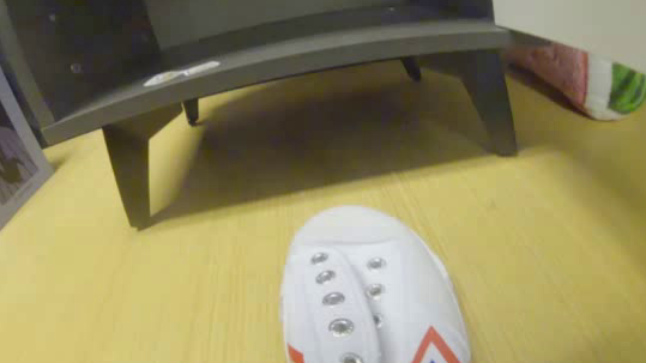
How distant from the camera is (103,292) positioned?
25.0cm

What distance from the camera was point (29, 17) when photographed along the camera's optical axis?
20.0 centimetres

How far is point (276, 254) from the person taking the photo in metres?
0.26

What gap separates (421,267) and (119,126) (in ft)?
0.83

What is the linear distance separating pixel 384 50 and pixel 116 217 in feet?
0.95

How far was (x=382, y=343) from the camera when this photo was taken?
14.2 cm

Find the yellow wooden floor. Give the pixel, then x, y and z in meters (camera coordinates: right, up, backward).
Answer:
(78, 348), at (-0.167, -0.123, -0.205)

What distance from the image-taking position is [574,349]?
15.5cm

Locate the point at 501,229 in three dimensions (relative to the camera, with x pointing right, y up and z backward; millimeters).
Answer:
(120, -34, -243)

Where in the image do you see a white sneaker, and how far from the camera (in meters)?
[376, 326], 0.149 meters

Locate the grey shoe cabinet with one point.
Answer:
[257, 38]

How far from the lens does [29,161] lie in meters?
0.46

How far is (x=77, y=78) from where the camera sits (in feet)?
0.86

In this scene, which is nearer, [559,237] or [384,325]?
[384,325]

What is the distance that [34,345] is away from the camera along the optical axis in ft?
0.69

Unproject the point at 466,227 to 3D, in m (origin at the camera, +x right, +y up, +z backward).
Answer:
(0.097, -0.033, -0.250)

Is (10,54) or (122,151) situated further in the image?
(122,151)

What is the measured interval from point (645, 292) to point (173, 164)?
0.44 meters

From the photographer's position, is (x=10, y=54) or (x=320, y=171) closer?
(x=10, y=54)

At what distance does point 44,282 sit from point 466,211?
35.5 cm
